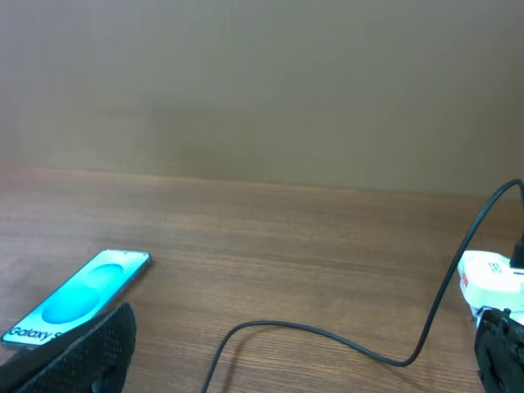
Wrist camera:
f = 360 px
1. If I wanted my jaws lined up with the phone @ (105, 276), how far would I slide sideways? Report lengths in m.
left by 0.226 metres
2. Looking down the gripper's axis, how far ahead of the tips is the phone @ (105, 276)? Report lengths in m.
~0.245 metres
